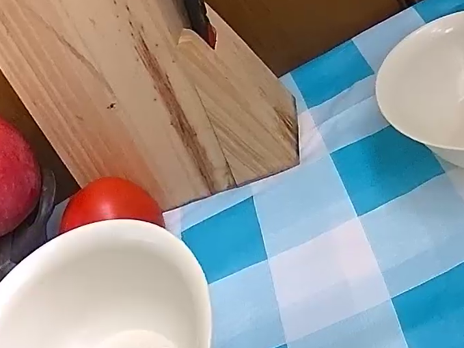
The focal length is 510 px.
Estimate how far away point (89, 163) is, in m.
0.35
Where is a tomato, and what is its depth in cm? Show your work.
Position in the image: (104, 199)
Edge pixels: (67, 205), (153, 200)
Apparent size = √((153 - 67)² + (205 - 200)²) = 86 px
Actual size ≈ 5.7 cm
Depth = focal length × actual size / apparent size = 510 × 5.7 / 86 = 33.8 cm
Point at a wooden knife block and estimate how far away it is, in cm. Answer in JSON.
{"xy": [80, 16], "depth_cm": 25.9}
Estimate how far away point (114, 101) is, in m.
0.30
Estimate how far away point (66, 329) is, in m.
0.20
